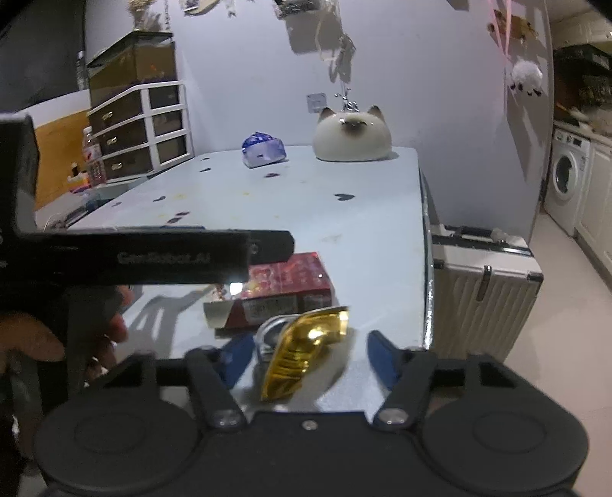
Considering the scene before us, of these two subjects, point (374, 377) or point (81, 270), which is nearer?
point (81, 270)

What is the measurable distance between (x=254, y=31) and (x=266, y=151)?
44.0 centimetres

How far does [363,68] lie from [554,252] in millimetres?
1874

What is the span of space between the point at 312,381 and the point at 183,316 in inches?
4.73

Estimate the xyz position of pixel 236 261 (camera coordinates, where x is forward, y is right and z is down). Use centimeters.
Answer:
(12.1, -3.3, -0.2)

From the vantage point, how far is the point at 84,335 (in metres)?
0.111

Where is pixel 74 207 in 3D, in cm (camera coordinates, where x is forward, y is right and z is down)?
(63.0, -72.9, -17.7)

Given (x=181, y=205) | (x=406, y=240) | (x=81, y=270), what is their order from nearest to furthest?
1. (x=81, y=270)
2. (x=406, y=240)
3. (x=181, y=205)

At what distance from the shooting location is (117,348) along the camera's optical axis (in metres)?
0.180

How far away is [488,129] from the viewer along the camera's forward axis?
579 millimetres

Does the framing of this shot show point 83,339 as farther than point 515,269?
No

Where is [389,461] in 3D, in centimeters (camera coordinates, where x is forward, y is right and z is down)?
(4.3, 1.4, 3.7)

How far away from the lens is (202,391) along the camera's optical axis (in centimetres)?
6.6

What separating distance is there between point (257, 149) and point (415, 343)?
1.801 feet

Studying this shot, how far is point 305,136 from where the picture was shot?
76.4cm

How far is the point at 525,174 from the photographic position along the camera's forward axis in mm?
596

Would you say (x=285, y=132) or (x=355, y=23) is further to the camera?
(x=285, y=132)

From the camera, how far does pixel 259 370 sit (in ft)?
0.474

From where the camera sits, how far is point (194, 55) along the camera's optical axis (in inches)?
27.25

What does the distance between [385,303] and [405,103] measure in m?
0.645

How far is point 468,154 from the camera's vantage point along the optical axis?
636 mm

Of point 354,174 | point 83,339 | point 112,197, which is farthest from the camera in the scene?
point 112,197

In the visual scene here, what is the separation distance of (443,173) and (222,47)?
2.520 feet
